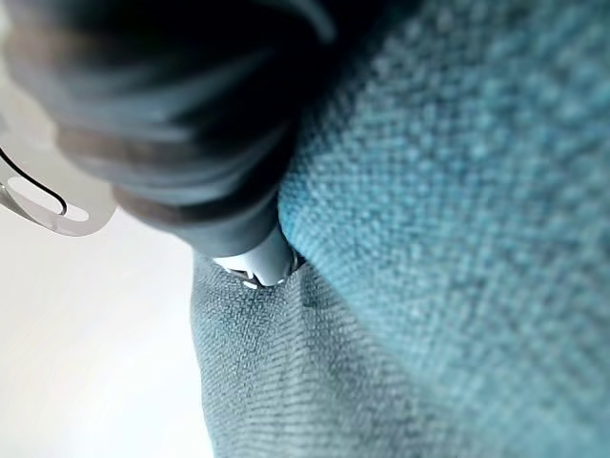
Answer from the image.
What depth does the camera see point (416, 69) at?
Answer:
Its depth is about 0.043 meters.
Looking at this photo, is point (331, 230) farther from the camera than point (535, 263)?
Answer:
yes
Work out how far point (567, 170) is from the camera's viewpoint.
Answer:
About 0.036 meters from the camera.
